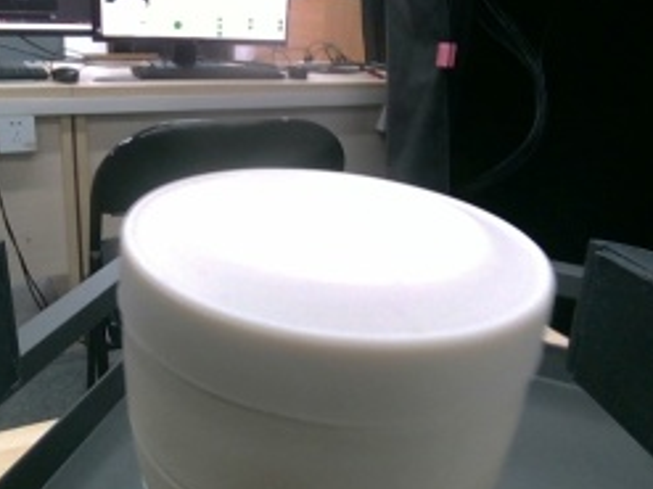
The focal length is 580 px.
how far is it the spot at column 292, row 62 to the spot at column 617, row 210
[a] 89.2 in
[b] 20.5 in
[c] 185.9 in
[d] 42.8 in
[d] 42.8 in

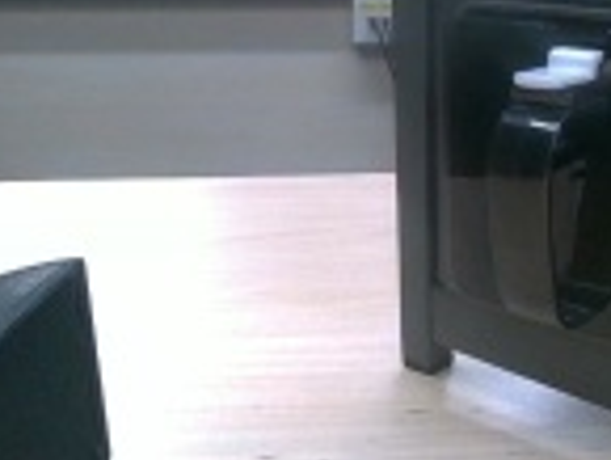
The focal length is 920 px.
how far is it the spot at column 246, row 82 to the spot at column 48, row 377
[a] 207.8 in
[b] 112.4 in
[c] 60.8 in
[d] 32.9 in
[c] 60.8 in

